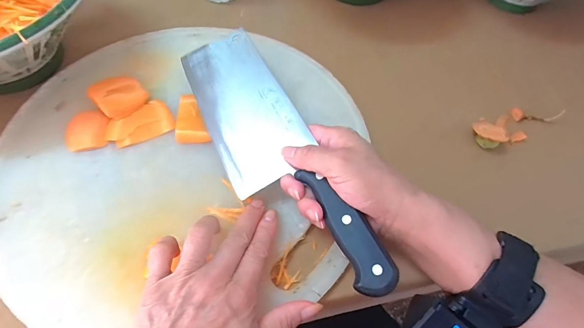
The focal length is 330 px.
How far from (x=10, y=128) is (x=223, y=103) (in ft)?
0.674

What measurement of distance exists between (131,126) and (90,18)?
19.8 centimetres

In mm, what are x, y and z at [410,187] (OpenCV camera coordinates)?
(88, 17, 244)

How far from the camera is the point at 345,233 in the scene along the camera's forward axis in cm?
24.2

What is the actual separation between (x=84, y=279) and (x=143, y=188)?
8.3 cm

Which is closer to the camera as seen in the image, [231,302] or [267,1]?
[231,302]

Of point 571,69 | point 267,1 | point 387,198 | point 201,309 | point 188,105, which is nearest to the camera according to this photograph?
point 201,309

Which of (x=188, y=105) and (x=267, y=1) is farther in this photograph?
(x=267, y=1)

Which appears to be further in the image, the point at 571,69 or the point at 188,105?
the point at 571,69

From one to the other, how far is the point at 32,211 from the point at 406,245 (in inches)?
12.28

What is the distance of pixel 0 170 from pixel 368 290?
0.331m

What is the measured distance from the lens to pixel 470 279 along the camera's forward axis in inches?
9.26

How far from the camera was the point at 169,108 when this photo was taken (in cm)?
33.8

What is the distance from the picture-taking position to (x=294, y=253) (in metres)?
0.282

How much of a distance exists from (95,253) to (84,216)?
37 millimetres

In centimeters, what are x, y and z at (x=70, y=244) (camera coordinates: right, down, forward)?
(-18.0, 6.5, 26.5)

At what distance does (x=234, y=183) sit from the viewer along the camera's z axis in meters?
0.284

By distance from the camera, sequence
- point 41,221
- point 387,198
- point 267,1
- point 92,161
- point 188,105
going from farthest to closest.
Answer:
point 267,1 → point 188,105 → point 92,161 → point 41,221 → point 387,198

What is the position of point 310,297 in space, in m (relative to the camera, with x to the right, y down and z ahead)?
(0.015, 0.105, 0.257)

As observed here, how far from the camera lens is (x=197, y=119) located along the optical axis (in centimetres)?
33.0

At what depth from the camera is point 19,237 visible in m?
0.266

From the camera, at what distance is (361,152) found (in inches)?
9.65

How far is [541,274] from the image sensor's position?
0.224 m
